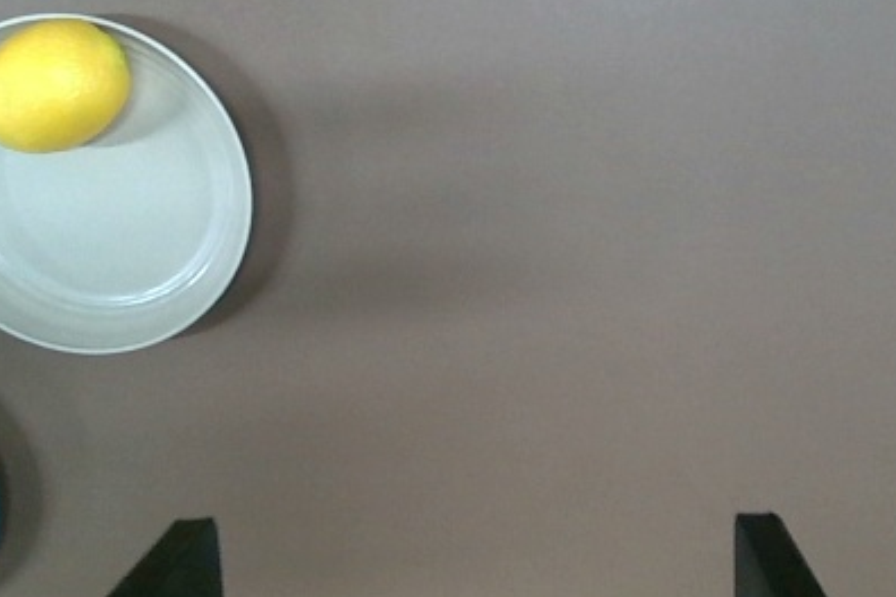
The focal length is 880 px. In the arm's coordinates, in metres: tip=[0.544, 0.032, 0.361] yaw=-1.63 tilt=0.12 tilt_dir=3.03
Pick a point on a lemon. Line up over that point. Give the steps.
Lemon: pixel (50, 87)
Spot straight below the gripper: (515, 164)
Error right in the image ≈ -0.237 m
Error up in the image ≈ 0.057 m
Image right, in the arm's axes = (cos(yaw), sin(yaw)) = (cos(-1.63), sin(-1.63)) = (-0.059, -0.998)
Image up, in the arm's axes = (-sin(yaw), cos(yaw)) = (0.998, -0.059)
Move = error right × image right + error up × image up = -0.237 × (-0.059, -0.998) + 0.057 × (0.998, -0.059) = (0.071, 0.233) m
Target = tip + move = (0.544, 0.032) + (0.071, 0.233) = (0.615, 0.265) m
Distance to move = √(0.071² + 0.233²) = 0.244 m
Already lined up (within 0.02 m)? 0.244 ≥ 0.02, so no
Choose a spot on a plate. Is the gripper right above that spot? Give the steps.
Plate: pixel (102, 245)
Spot straight below the gripper: (515, 164)
Error right in the image ≈ -0.248 m
Error up in the image ≈ -0.043 m
Image right, in the arm's axes = (cos(yaw), sin(yaw)) = (cos(-1.63), sin(-1.63)) = (-0.059, -0.998)
Image up, in the arm's axes = (-sin(yaw), cos(yaw)) = (0.998, -0.059)
Move = error right × image right + error up × image up = -0.248 × (-0.059, -0.998) + (-0.043) × (0.998, -0.059) = (-0.028, 0.250) m
Target = tip + move = (0.544, 0.032) + (-0.028, 0.250) = (0.516, 0.282) m
Distance to move = √((-0.028)² + 0.250²) = 0.252 m
Lined up (within 0.02 m)? 0.252 ≥ 0.02, so no
